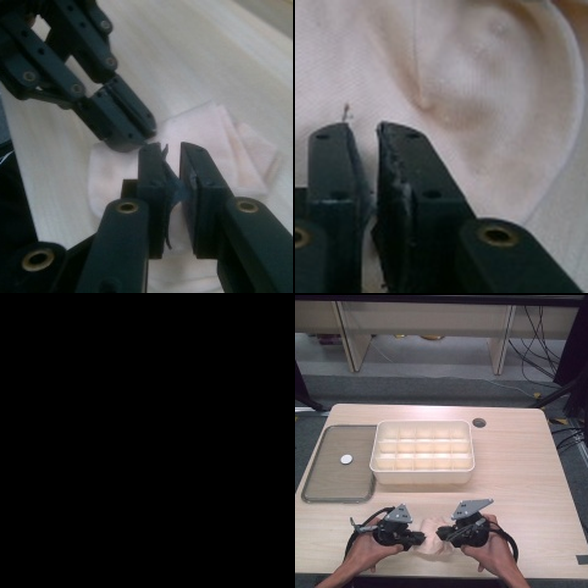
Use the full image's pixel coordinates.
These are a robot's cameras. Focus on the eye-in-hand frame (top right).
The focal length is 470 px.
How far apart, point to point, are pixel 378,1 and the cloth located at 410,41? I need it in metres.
0.014 metres.
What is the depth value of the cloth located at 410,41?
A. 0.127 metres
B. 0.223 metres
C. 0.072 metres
A.
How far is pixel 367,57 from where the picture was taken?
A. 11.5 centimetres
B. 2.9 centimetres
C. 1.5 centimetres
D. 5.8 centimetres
A.
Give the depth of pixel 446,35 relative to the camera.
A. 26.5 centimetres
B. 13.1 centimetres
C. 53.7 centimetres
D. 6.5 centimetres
B.
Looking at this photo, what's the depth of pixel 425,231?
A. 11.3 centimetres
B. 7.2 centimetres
B.
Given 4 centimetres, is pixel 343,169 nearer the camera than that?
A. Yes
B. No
B.
